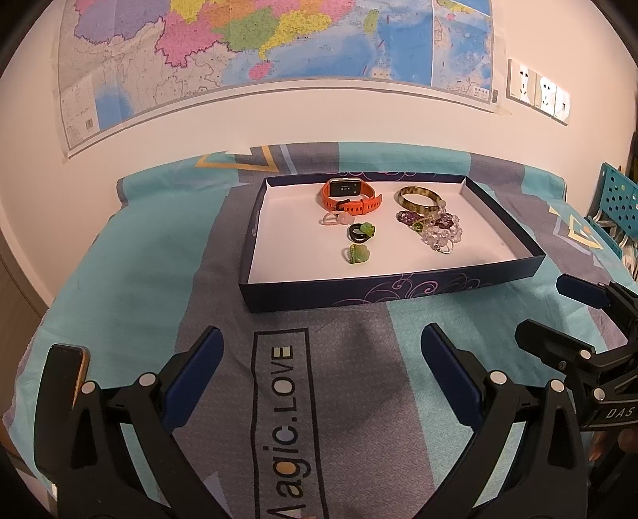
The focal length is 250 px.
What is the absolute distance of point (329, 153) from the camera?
0.367 meters

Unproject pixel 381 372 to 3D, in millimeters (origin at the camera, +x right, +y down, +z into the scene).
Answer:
(39, 75, 144)

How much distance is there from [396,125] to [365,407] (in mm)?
401

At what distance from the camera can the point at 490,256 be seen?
8.75 inches

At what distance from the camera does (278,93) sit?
316mm

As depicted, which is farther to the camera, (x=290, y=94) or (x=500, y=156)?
(x=500, y=156)

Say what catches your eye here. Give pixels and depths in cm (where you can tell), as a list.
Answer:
- large coloured wall map (279,52): 27.0 cm
- blue perforated basket (620,200)

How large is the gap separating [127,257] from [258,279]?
188 mm

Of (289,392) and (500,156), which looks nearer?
(289,392)

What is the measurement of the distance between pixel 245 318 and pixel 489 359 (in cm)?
19.0

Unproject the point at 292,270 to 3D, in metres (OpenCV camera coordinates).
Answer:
(-0.025, 0.011, 0.214)

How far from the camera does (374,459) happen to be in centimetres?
10.1

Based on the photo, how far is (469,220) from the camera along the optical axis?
27.5 cm

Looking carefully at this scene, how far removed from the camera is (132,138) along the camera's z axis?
321mm

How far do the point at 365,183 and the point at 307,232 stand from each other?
4.26 inches

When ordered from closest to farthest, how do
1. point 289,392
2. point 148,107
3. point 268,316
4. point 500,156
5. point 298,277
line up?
point 289,392 < point 268,316 < point 298,277 < point 148,107 < point 500,156

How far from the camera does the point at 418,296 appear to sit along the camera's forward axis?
0.619 feet

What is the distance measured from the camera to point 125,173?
0.362 m
